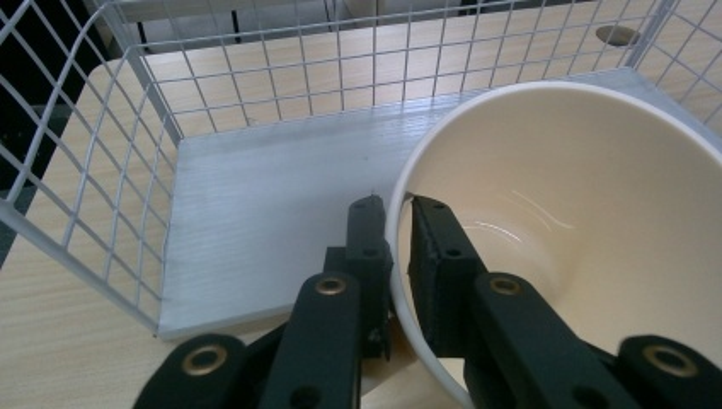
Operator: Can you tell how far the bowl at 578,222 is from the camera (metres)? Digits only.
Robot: 0.172
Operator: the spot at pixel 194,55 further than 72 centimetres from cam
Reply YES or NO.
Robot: NO.
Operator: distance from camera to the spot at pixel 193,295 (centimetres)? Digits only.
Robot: 20.1
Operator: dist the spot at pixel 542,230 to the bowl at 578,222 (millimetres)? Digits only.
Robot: 17
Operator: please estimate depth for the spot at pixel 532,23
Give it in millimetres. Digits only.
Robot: 413
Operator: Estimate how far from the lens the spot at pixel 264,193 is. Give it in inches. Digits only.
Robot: 9.7
